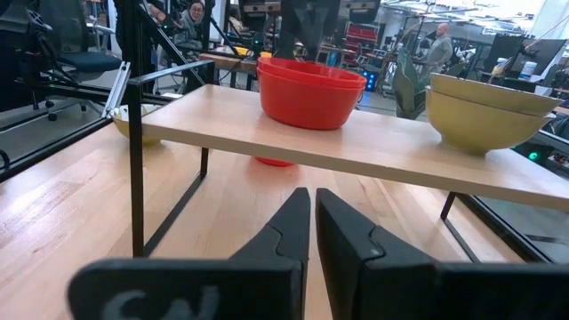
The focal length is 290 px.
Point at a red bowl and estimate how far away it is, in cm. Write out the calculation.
Location: (308, 106)
Opposite edges: (260, 95), (352, 109)
Apparent span = √((352 - 260)² + (109 - 95)²) = 93 px
True span ≈ 9.7 cm
Depth = focal length × true span / apparent span = 290 × 9.7 / 93 = 30.2 cm
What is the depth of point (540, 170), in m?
0.301
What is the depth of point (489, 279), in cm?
3.4
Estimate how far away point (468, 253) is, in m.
0.398
